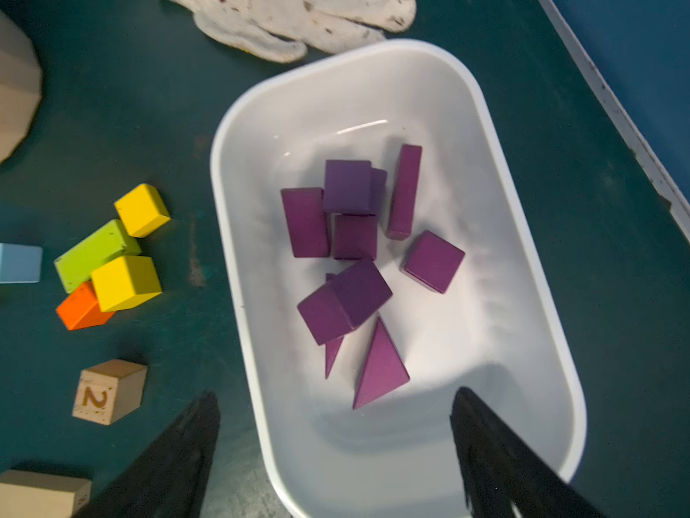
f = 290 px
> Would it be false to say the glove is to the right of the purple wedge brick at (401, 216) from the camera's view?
Yes.
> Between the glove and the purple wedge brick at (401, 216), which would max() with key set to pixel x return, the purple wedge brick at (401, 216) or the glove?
The purple wedge brick.
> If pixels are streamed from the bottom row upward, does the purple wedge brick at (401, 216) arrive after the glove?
No.
